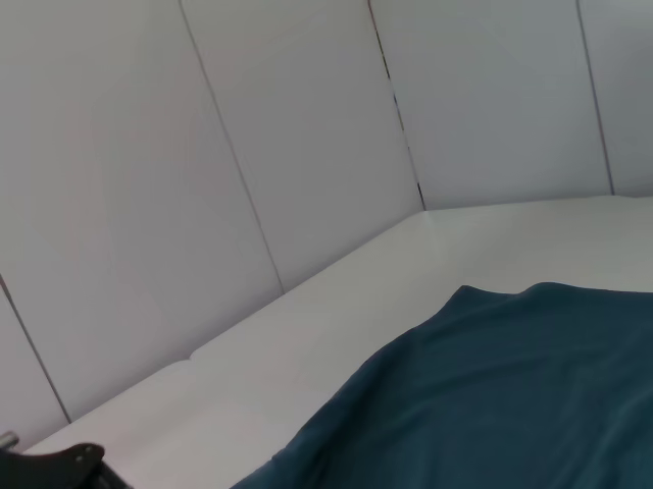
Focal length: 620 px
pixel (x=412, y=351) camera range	0.68 m
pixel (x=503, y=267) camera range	0.84 m
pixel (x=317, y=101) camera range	1.08 m
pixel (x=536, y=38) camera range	0.95 m
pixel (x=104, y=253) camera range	0.86 m
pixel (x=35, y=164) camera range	0.80 m
